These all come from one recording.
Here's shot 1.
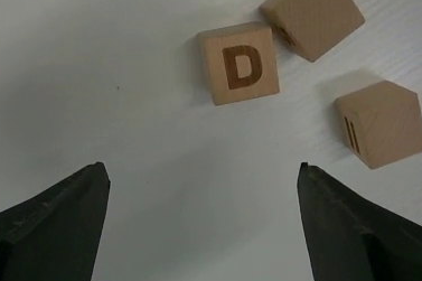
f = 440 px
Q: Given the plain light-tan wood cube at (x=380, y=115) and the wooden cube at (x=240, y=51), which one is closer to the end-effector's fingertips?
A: wooden cube
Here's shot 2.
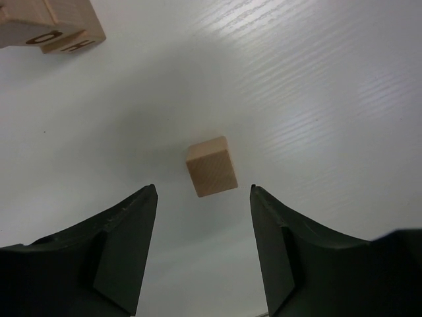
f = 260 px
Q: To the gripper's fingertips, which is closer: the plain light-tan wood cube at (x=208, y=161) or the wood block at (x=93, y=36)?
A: plain light-tan wood cube
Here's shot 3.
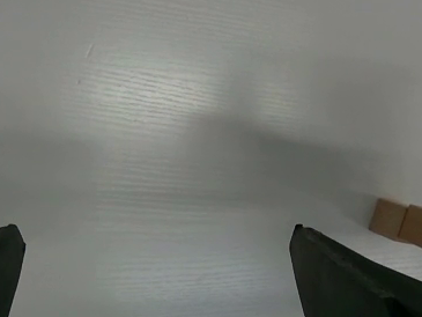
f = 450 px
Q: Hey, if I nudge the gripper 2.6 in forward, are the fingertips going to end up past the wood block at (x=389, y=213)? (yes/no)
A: No.
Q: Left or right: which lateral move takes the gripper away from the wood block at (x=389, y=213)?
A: left
